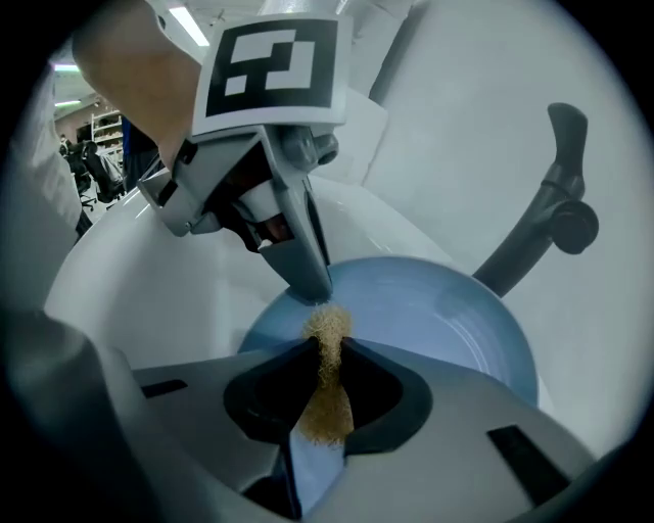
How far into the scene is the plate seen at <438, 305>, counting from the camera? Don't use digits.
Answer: twelve centimetres
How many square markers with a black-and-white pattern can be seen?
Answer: There is one square marker.
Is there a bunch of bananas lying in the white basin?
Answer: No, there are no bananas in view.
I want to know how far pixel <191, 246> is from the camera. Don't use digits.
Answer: twenty centimetres
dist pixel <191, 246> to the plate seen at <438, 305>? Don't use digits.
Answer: thirty-four centimetres
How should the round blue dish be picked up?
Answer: Grip it gently by the rim.
